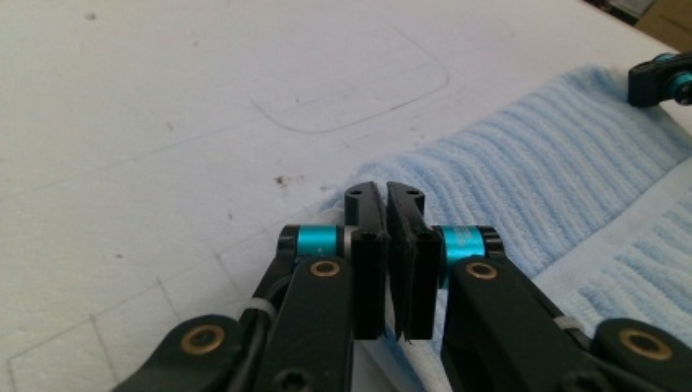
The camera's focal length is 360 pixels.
estimated 3D distance, the surface at x=237, y=247 to the surface at x=588, y=131: 23.3 cm
distance the surface at x=588, y=309 to the surface at x=250, y=253: 13.4 cm
the surface at x=250, y=253 camera distance: 13.0 cm
nearest pick (the surface at x=288, y=110, the surface at x=454, y=98): the surface at x=288, y=110
range to the surface at x=588, y=309: 14.0 cm
